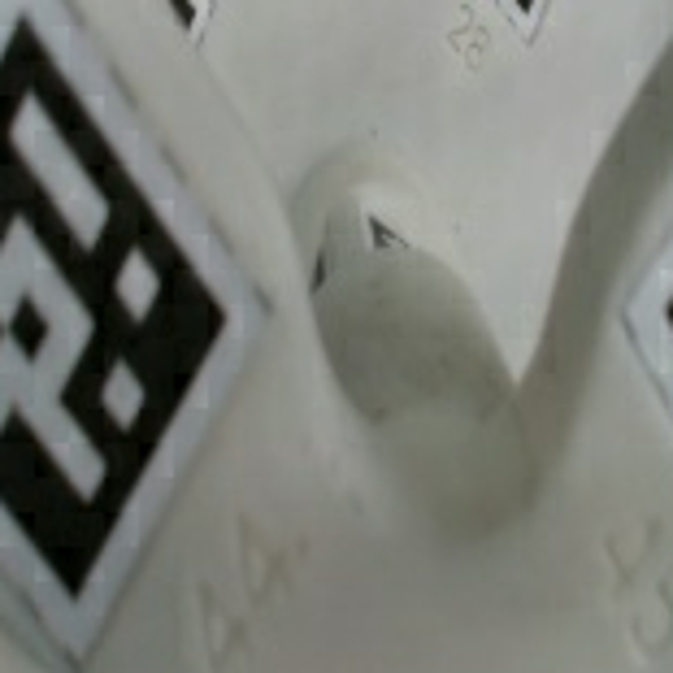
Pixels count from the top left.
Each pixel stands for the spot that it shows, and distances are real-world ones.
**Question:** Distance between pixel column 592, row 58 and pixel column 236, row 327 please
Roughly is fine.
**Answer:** About 131 millimeters.

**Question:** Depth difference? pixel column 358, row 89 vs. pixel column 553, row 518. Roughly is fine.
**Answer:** About 99 millimeters.

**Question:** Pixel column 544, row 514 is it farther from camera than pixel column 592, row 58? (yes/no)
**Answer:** No.

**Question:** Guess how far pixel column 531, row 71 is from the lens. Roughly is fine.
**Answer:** About 161 millimeters.

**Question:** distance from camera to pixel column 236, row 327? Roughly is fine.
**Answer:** About 57 millimeters.

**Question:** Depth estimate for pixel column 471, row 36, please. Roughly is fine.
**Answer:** About 159 millimeters.

